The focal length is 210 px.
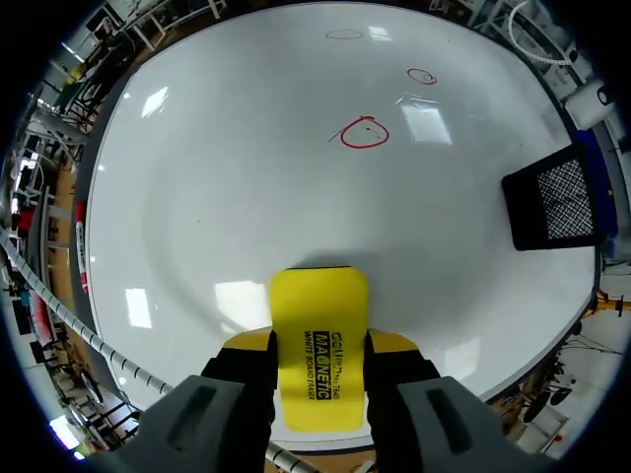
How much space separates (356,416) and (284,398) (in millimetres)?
43

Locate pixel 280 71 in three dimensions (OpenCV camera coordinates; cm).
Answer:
(-3.9, -16.3, 14.7)

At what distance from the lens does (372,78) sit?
0.143 meters

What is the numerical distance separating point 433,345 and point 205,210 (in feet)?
0.654

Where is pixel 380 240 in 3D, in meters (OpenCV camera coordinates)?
(0.039, 0.000, 0.133)

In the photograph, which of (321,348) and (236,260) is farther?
(236,260)

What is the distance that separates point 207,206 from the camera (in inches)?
5.41

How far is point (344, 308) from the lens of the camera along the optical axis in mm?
94

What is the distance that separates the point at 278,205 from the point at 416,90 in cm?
16.7

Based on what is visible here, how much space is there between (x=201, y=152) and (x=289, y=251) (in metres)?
0.114

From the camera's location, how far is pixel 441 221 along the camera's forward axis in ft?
0.434

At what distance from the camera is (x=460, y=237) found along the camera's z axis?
0.131 m

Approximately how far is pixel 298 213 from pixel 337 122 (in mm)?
77

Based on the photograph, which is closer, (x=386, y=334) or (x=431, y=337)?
(x=386, y=334)

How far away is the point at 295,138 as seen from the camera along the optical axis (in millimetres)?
140

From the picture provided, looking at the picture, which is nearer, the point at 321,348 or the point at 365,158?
the point at 321,348

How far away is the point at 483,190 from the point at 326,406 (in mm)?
195

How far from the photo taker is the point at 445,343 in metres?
0.126

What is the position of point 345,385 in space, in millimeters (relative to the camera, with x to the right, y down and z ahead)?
(13, 75, 89)

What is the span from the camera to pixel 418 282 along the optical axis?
13.0 centimetres

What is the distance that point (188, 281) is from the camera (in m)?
0.134
